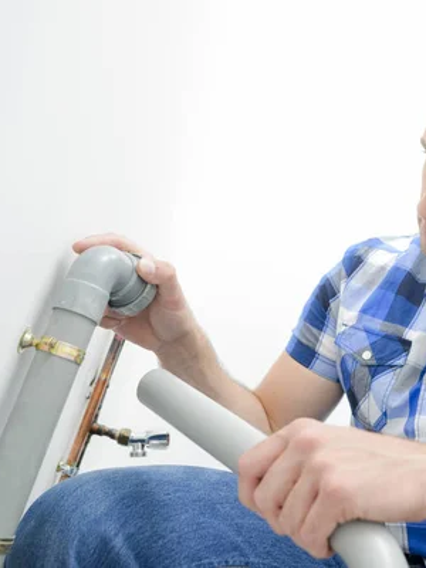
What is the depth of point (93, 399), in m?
1.093
